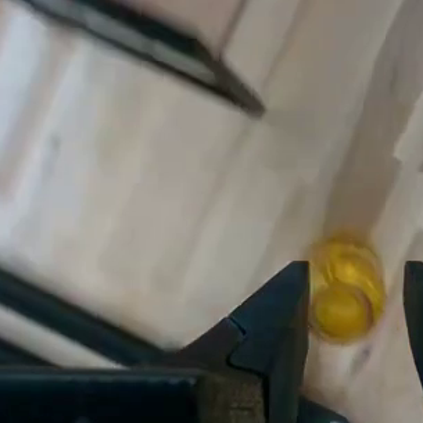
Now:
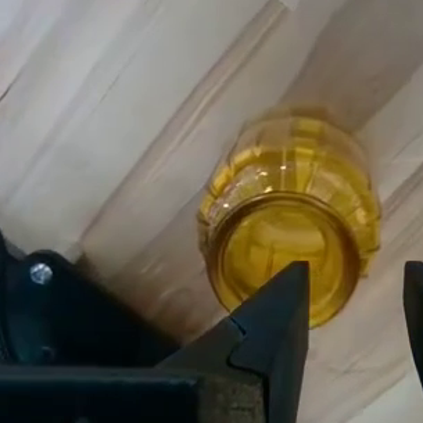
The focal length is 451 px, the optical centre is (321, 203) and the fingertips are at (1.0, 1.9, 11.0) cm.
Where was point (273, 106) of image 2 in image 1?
[316, 241]
